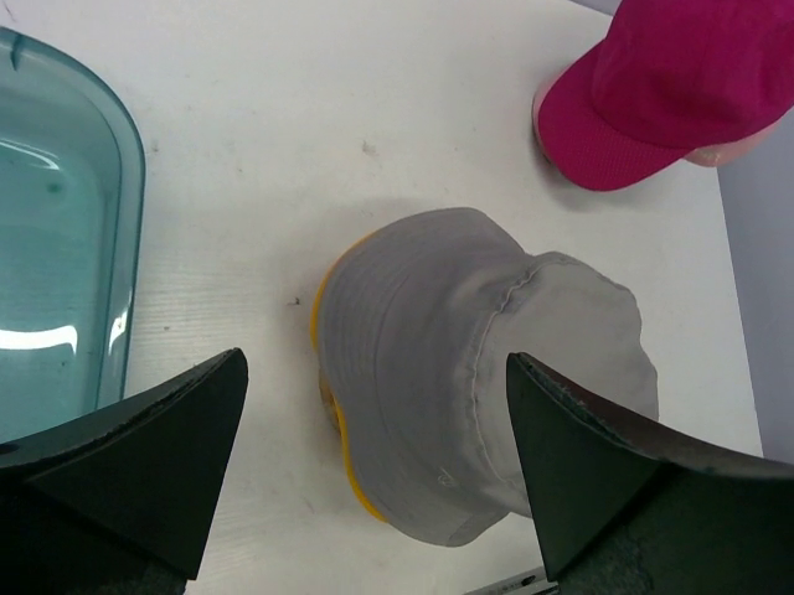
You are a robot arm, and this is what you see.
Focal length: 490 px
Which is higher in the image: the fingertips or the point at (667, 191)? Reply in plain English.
In the image, the point at (667, 191) appears higher than the fingertips.
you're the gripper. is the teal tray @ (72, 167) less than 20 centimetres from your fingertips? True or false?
False
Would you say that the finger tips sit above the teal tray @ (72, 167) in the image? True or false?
False.
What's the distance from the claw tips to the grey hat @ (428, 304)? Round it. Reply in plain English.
13 centimetres.
